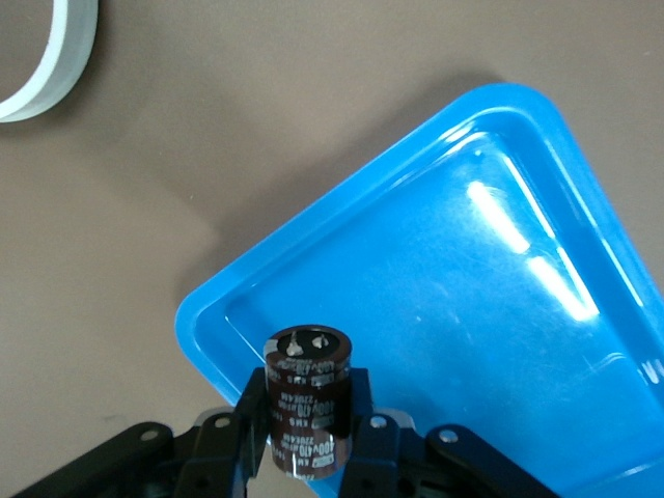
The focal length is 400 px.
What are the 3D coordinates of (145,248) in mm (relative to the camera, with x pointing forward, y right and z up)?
(276, -131, 3)

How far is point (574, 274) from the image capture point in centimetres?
25.2

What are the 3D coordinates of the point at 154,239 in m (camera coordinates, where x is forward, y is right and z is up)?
(0.273, -0.124, 0.010)

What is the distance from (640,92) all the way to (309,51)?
0.601ft

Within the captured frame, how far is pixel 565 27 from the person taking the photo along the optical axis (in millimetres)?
211

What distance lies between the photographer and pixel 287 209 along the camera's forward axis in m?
0.257

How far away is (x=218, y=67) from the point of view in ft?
0.764

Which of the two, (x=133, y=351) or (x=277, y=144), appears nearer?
(x=277, y=144)

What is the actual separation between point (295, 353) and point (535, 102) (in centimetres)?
16.6

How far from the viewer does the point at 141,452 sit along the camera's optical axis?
10.3cm

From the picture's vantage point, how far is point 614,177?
9.20 inches

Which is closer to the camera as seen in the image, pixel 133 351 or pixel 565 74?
pixel 565 74

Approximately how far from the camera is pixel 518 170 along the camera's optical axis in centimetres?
23.2

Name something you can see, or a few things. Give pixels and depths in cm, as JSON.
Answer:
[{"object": "dark brown electrolytic capacitor", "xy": [308, 400], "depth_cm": 13.2}]

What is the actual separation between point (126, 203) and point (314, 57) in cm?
15.5

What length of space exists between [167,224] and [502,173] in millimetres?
215

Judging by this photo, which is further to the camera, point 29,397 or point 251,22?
point 29,397

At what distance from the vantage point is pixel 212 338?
0.889ft
